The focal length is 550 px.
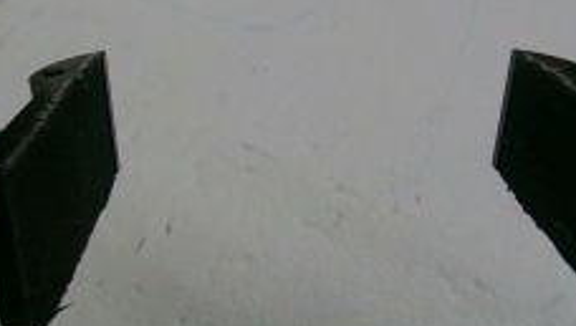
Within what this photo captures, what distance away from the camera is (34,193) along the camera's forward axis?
77 mm

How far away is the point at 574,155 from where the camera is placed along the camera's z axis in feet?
0.30

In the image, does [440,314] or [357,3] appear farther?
[357,3]

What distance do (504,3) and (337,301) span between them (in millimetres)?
184

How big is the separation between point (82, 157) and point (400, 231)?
121 millimetres

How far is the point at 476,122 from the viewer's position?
22.2 centimetres

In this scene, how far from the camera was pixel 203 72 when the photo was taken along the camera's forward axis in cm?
23.0

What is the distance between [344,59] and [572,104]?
0.16 m

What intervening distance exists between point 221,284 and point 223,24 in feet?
0.42

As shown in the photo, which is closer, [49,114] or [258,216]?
[49,114]

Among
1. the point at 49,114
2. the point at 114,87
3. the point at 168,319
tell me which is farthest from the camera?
the point at 114,87

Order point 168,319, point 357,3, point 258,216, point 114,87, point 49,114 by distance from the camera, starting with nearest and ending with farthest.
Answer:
1. point 49,114
2. point 168,319
3. point 258,216
4. point 114,87
5. point 357,3

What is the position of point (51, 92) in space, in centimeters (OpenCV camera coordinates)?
(-3.9, -1.2, 8.9)

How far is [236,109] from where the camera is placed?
0.714 ft

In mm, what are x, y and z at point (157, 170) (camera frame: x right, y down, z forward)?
(-47, 3, 197)

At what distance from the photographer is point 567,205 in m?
0.09

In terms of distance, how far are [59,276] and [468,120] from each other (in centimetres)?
17.8

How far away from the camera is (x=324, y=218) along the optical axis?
0.19 m

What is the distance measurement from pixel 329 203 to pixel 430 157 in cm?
4.5

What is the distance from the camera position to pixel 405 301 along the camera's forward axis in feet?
0.57

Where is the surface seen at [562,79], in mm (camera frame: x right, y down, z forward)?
(46, -14, 94)

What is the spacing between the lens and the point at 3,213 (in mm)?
71
